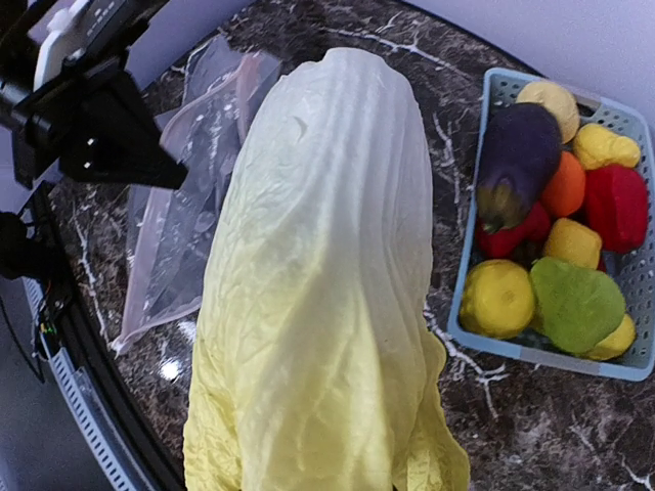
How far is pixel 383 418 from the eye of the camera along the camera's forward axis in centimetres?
6.7

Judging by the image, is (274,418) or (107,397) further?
(107,397)

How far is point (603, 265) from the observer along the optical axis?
11.12 inches

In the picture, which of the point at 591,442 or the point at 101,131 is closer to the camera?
the point at 101,131

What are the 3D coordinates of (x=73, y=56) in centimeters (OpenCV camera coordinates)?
(-13.6, -10.5, 14.2)

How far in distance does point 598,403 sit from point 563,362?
13.6 cm

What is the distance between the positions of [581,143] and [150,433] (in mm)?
435

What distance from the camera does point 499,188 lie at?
0.224 m

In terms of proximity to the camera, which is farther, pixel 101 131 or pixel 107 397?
pixel 107 397

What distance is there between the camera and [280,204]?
0.280 ft

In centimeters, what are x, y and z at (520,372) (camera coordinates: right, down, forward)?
(20.6, 12.9, 30.0)

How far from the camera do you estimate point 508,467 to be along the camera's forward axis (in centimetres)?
6.1

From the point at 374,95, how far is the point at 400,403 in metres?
0.090

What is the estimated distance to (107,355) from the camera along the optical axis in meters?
0.406

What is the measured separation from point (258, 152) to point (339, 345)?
5.8 centimetres

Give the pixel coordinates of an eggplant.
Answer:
[516,153]

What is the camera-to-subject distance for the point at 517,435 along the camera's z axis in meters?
0.280

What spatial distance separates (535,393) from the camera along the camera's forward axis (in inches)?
11.39
